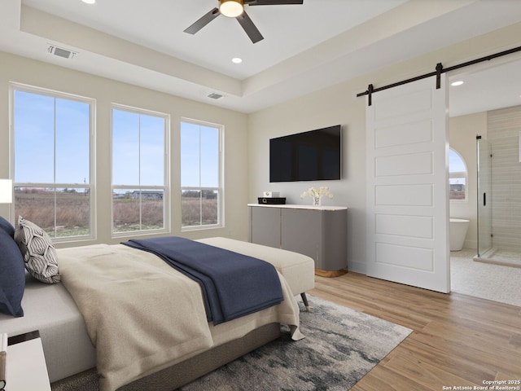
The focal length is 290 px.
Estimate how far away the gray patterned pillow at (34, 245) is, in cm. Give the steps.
Endpoints: (21, 216), (46, 283)
True size ≈ 41.9 cm
Size in the image = √((46 - 21)² + (283 - 216)²) = 72 px
Depth = focal length × true size / size in the image = 290 × 41.9 / 72 = 168.8 cm
